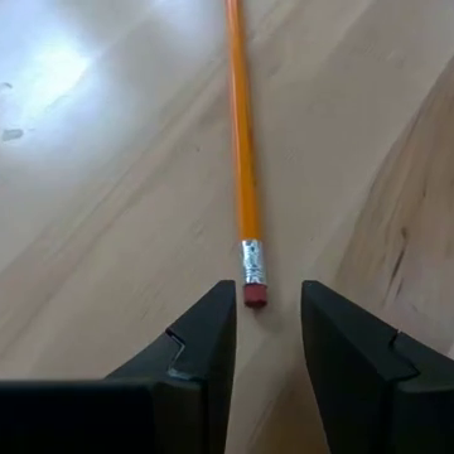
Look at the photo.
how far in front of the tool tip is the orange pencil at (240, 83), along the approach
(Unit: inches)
3 inches
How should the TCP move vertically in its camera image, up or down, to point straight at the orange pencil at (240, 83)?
up
